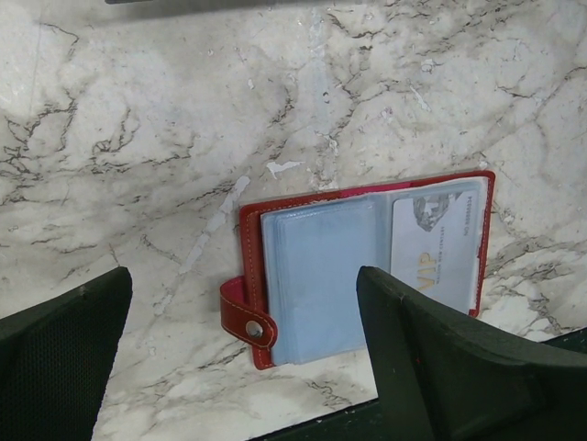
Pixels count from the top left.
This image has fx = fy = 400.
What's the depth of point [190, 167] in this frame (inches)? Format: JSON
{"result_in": 7.8}
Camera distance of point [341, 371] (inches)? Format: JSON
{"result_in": 10.5}
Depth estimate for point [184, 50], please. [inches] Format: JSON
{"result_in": 7.1}
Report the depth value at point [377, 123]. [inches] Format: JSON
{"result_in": 8.8}
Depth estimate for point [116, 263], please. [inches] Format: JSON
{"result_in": 7.8}
